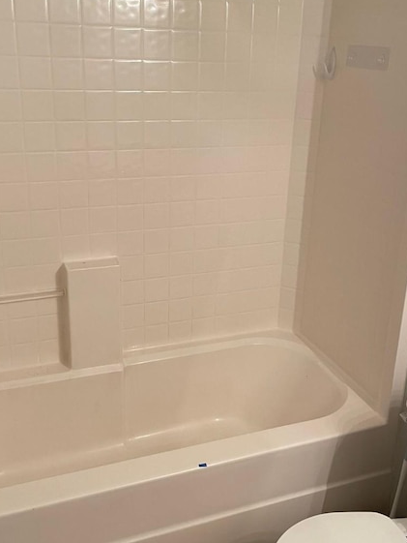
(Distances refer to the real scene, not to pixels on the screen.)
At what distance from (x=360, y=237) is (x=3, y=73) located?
1.24m

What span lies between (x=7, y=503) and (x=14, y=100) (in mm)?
1161

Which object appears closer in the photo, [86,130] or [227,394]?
[86,130]

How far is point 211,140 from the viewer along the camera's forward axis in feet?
7.15

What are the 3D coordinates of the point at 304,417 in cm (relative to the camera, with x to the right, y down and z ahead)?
(37, 53, 226)

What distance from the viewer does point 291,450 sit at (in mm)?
1857

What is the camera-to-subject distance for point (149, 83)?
2036 millimetres

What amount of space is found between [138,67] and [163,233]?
0.58 metres

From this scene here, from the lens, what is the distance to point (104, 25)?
1.92m

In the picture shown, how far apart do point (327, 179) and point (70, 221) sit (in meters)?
0.91

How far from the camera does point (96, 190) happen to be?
6.85 ft

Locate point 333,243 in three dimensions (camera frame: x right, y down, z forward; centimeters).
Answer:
(47, -10, 220)

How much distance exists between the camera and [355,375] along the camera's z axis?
213 cm

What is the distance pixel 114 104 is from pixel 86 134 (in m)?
0.13

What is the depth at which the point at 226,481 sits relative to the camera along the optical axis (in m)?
1.79

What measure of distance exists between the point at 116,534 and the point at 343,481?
75 centimetres

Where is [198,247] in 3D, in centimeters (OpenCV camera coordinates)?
(-2, -9, 231)

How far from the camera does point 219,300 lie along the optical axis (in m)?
2.42

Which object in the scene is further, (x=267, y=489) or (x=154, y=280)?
(x=154, y=280)

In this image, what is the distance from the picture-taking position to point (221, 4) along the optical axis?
6.68ft

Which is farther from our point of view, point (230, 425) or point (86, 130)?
point (230, 425)
